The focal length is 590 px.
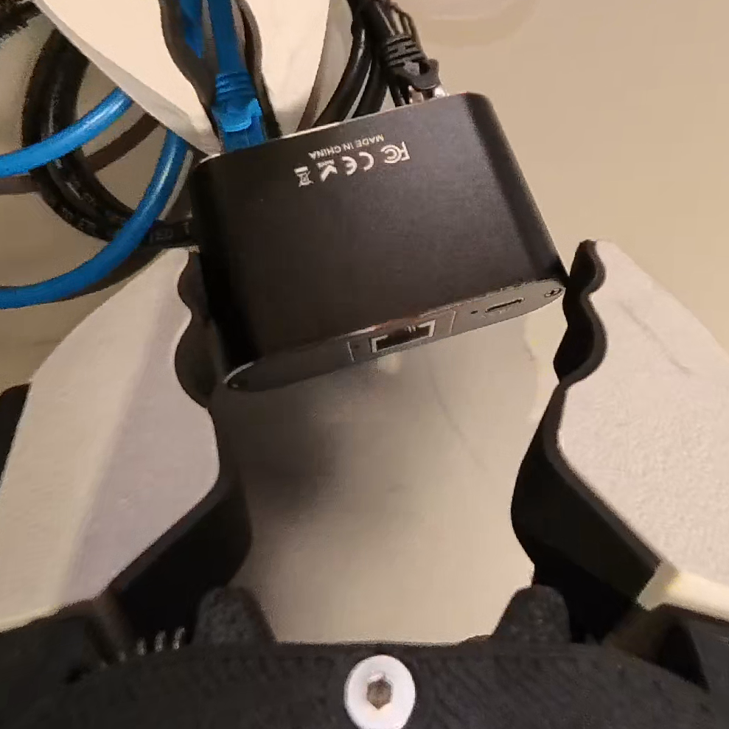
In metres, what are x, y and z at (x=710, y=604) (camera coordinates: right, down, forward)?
(0.036, 0.023, 0.063)

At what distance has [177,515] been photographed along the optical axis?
7.3 centimetres

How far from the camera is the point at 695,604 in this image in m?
0.063

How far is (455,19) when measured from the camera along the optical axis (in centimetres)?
19.7

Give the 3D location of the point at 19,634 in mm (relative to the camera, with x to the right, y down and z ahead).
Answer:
(-33, 25, 64)

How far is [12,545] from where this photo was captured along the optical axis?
71mm

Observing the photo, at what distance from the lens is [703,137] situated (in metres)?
0.197

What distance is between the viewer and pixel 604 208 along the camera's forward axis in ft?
0.644

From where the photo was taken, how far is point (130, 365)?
93 mm

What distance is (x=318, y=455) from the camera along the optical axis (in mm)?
194

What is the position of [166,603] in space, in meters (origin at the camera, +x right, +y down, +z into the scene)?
(-0.022, 0.026, 0.073)

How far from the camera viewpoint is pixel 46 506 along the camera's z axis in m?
0.075
